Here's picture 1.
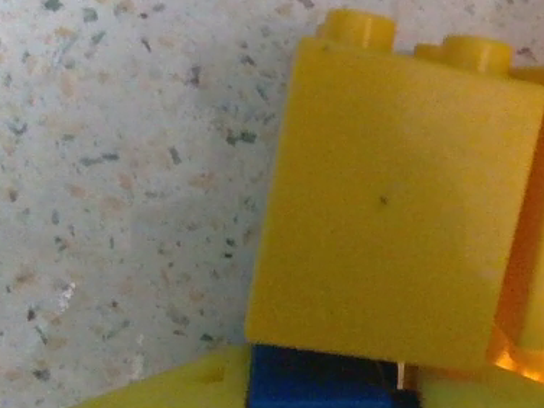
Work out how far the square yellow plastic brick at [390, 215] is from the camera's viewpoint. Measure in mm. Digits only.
68
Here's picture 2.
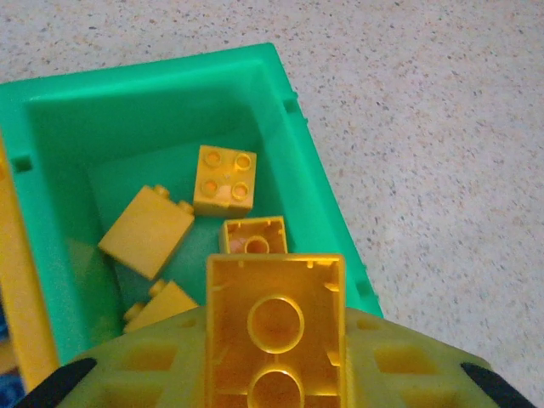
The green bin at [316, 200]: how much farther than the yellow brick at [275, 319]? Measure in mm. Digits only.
71
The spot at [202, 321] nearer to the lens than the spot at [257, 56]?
Yes.
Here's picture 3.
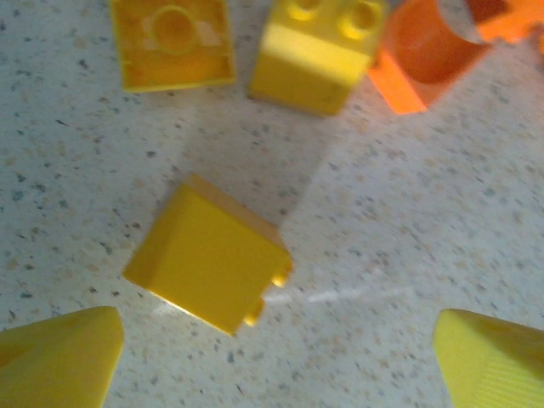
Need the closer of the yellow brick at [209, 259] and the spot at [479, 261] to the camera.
yellow brick at [209, 259]
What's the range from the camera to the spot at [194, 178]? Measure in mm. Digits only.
109
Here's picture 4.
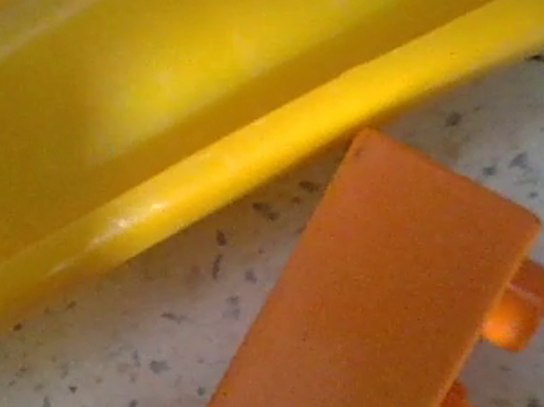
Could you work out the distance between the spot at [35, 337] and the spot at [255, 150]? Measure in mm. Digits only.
59
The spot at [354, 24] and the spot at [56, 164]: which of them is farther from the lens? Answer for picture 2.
spot at [354, 24]
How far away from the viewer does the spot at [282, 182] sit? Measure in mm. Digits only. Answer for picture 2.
175
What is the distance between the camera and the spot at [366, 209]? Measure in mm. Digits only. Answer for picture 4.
69
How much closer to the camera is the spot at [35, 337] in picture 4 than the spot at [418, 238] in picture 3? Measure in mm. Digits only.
31
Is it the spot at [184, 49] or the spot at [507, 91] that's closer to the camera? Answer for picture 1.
spot at [507, 91]
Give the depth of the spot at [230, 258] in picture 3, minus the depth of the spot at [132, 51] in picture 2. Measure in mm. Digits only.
-131
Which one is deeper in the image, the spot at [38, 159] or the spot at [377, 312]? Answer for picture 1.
spot at [38, 159]
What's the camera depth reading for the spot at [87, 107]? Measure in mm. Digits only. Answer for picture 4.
63
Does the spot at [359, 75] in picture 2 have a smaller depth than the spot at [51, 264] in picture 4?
No.
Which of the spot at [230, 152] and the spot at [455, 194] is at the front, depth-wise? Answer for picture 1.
spot at [455, 194]
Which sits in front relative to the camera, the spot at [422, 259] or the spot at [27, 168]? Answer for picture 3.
spot at [27, 168]
